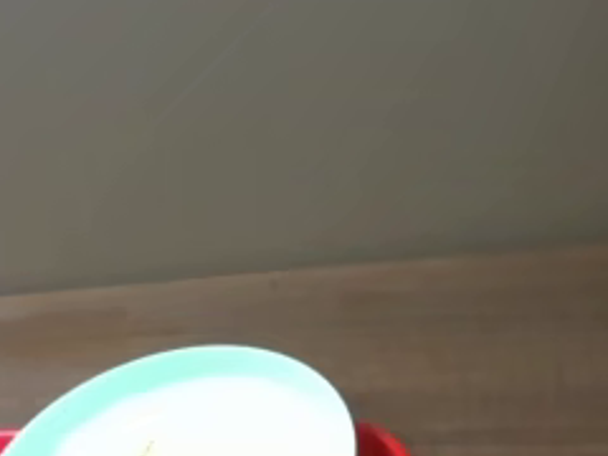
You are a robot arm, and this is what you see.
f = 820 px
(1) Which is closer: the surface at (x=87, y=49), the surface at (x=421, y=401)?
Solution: The surface at (x=421, y=401) is in front.
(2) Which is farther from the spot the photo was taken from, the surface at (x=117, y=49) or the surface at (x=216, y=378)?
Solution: I think the surface at (x=117, y=49).
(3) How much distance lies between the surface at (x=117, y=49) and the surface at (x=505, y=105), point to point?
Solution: My estimate is 0.283 metres.
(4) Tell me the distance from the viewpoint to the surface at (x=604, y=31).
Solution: 0.561 metres or so.
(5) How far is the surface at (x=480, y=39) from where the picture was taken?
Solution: Close to 0.573 metres.
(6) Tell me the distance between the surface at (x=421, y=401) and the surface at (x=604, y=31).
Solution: ~0.287 metres
